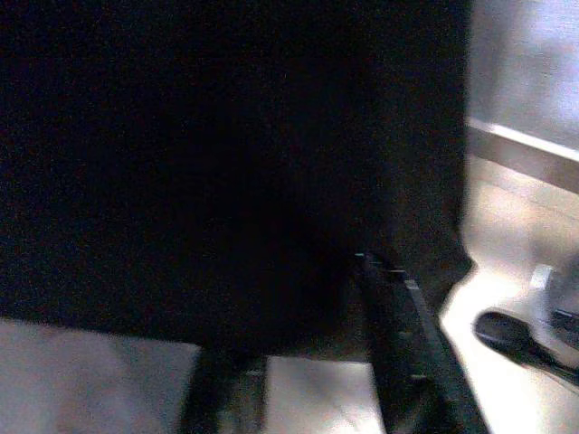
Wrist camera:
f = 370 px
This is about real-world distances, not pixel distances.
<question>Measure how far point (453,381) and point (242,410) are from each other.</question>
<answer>4.0 cm</answer>
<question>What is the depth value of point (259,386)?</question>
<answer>7.7 cm</answer>
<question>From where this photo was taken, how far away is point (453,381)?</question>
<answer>6.4 cm</answer>
